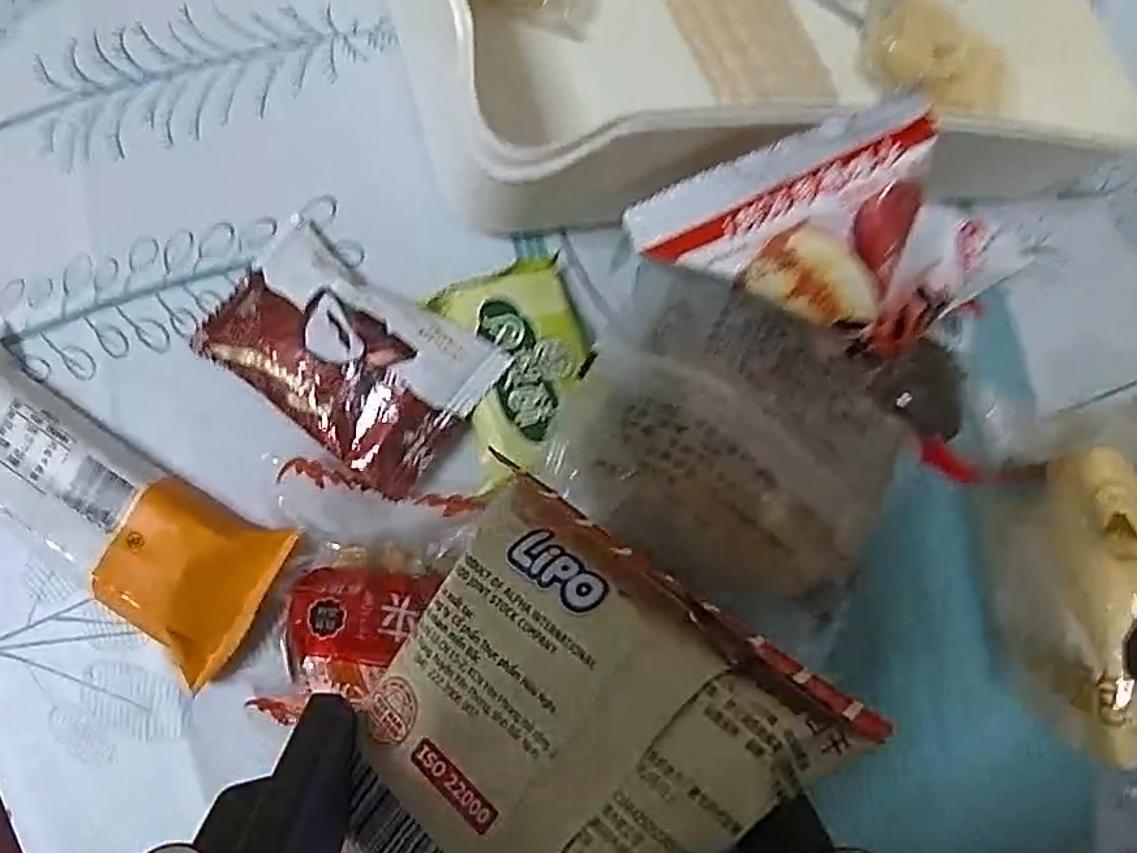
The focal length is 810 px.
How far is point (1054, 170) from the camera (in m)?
0.26
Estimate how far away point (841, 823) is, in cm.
26.2
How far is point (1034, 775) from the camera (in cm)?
28.7
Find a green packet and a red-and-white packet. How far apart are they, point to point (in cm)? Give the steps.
Green packet: at (516, 309), depth ~ 23.2 cm
Red-and-white packet: at (820, 221), depth ~ 19.3 cm
Gap across the image ~ 8.2 cm
Depth gap = 23.2 - 19.3 = 3.9 cm
Distance = sqrt(gap across the image**2 + depth gap**2) = sqrt(8.2**2 + 3.9**2) = 9.1 cm
